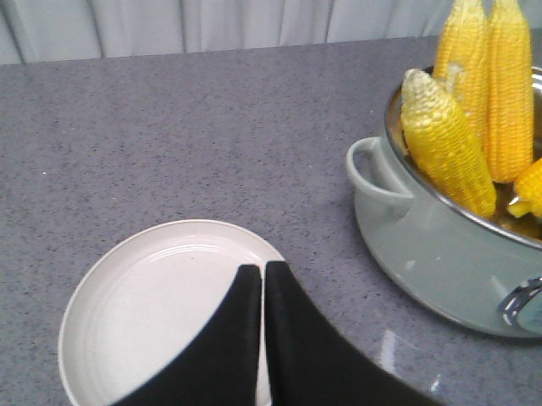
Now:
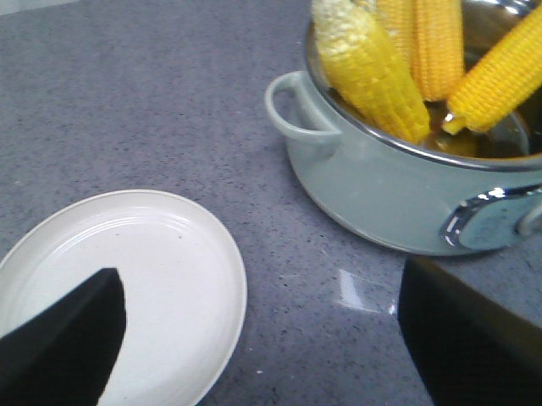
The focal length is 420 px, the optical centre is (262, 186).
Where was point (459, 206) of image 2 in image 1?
[519, 287]
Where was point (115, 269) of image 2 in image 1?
[251, 268]
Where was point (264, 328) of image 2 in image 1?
hidden
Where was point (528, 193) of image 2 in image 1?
out of view
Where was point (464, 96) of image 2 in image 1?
[531, 181]
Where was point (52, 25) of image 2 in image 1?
[158, 71]
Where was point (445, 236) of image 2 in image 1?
[502, 314]
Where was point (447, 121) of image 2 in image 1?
[513, 203]
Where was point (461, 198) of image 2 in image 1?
[523, 277]
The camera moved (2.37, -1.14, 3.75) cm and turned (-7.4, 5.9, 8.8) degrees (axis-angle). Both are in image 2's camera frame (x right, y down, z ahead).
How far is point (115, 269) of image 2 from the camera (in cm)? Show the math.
In image 1: (251, 268)
Lens distortion: small
Without the rotation = (251, 268) rotated by (7.4, -5.9, -8.8) degrees = (217, 217)
Shift in x = 217 − 115 = 102 px
Pixels from centre = 217 − 262 = -45 px
Depth = (focal length × move right − pixels from centre × move ahead) ÷ shift = (420 × 2.37 − (-45) × 3.75) ÷ 102 = (995.4 − (-168.75)) ÷ 102 = 1164.15 ÷ 102 = 11.4 cm
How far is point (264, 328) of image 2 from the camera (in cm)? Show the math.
In image 1: hidden, so can't triangulate
Depth ≈ 32.7 cm
